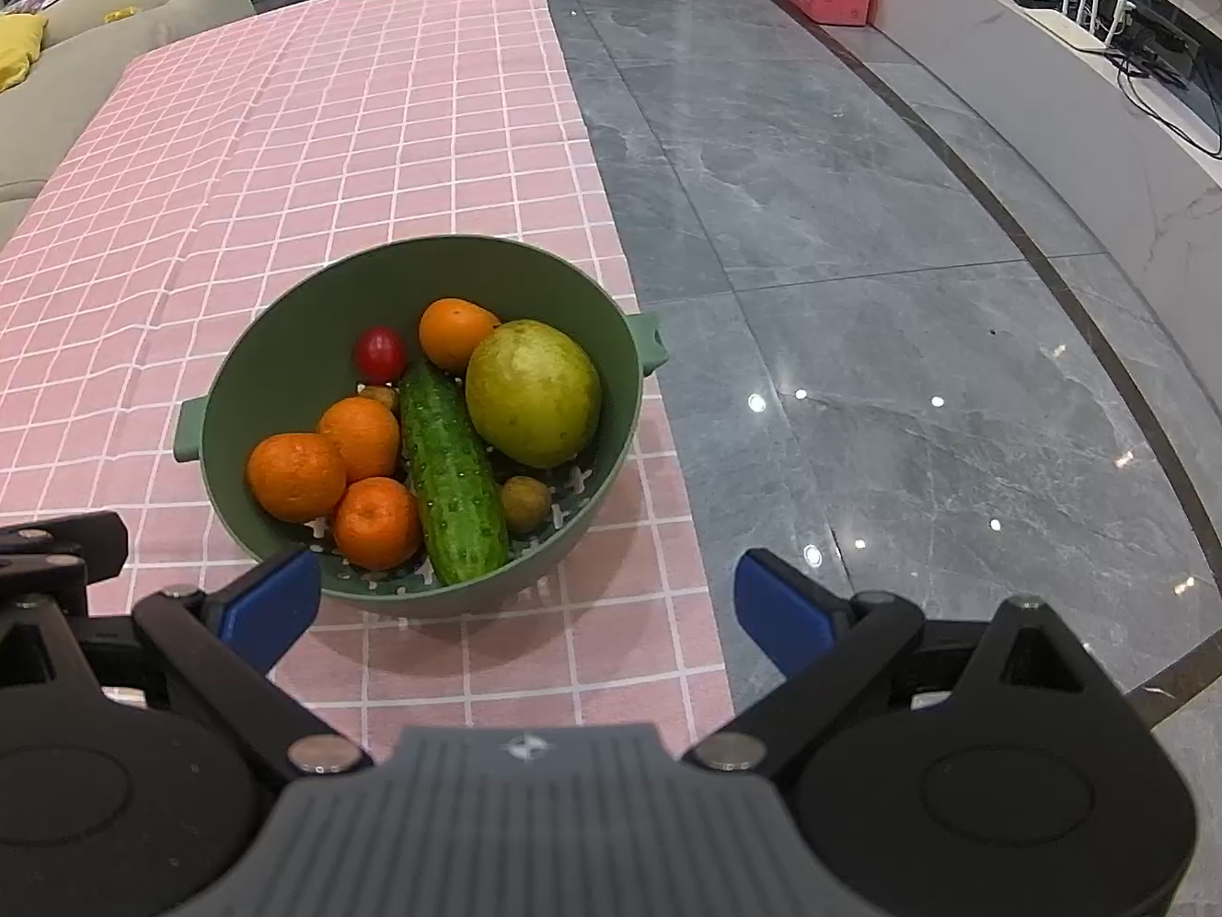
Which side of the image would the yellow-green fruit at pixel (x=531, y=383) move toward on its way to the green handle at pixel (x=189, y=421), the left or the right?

left

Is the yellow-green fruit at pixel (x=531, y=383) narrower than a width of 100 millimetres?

yep

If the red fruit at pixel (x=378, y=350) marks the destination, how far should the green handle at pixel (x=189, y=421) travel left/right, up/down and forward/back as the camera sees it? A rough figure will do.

75 millimetres right, 35 millimetres up, 70 millimetres forward

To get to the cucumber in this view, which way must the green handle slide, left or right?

right

